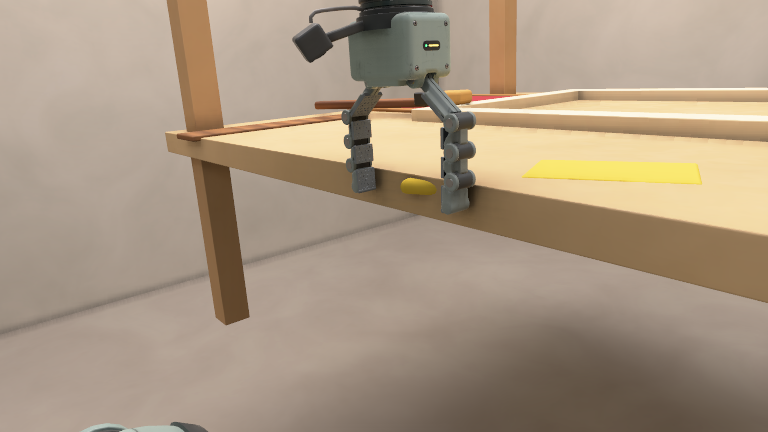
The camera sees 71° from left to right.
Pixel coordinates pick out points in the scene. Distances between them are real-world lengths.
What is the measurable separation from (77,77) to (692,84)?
7.428ft

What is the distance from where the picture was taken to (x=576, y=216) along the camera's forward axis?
38.3 centimetres

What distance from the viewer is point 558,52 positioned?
2426mm

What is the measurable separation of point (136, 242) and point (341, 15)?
54.67 inches

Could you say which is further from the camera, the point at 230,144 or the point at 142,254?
the point at 142,254

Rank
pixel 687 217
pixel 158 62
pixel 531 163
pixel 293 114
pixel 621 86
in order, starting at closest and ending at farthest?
pixel 687 217, pixel 531 163, pixel 158 62, pixel 621 86, pixel 293 114

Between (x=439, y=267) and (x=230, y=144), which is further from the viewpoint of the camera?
(x=439, y=267)

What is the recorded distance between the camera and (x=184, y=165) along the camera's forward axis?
2226mm

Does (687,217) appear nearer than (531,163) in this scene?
Yes

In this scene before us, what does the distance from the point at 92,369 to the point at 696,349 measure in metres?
1.802

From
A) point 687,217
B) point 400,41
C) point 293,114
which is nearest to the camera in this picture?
point 687,217

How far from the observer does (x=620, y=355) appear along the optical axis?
5.087 feet

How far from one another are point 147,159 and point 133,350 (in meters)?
0.773

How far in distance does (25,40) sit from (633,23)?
2.238 meters

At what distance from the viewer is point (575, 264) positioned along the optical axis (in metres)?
2.246

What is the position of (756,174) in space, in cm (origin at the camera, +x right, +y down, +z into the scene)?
(29.7, -3.3, 42.9)

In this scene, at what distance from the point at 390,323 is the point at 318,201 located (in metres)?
1.012

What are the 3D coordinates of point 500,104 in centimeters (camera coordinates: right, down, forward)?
(23.2, -22.2, 106.9)

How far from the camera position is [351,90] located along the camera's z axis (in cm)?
268.1

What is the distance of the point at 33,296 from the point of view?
77.35 inches

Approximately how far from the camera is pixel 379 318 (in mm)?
1868

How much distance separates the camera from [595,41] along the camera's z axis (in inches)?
89.84

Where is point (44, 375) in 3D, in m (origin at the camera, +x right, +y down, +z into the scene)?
(-1.028, 0.483, 1.629)
